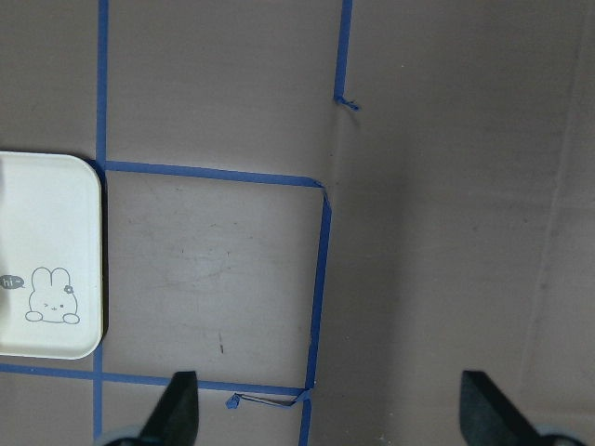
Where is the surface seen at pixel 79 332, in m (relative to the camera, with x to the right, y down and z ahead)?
(-0.243, 0.119, 0.476)

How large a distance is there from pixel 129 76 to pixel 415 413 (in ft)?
1.57

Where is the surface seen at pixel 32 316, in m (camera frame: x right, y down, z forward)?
(-0.294, 0.101, 0.472)

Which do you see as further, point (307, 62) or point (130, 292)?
point (130, 292)

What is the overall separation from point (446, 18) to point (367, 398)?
41.3 centimetres

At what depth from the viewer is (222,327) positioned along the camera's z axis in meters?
0.48

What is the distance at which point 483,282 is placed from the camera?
18.44 inches

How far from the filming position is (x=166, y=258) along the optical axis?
464 millimetres

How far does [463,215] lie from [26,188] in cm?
46.0

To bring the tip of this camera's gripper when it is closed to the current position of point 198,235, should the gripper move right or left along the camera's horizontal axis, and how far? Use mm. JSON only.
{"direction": "left", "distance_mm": 121}

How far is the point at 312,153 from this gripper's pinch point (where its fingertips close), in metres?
0.31

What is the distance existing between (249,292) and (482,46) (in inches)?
13.67

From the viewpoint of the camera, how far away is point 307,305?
1.551 ft

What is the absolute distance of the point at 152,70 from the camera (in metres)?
0.43

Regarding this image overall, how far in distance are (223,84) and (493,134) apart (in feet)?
0.92

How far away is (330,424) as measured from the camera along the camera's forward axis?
496 millimetres

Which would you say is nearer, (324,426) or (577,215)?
(577,215)

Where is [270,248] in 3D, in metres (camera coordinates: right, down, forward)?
(-0.032, 0.025, 0.463)

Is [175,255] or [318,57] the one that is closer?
[318,57]

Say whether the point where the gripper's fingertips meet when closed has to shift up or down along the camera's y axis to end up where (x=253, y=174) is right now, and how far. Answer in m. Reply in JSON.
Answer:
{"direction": "up", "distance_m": 0.110}

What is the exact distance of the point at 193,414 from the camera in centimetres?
14.0

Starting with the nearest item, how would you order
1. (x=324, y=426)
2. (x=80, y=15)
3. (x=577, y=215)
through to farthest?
(x=80, y=15) < (x=577, y=215) < (x=324, y=426)

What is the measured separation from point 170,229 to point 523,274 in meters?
0.38

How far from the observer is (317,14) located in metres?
0.42

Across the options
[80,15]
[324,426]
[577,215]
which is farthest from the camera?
[324,426]

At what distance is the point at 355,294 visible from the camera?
47.1 cm

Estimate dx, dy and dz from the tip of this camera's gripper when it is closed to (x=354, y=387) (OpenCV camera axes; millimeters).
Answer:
(50, 128, 328)
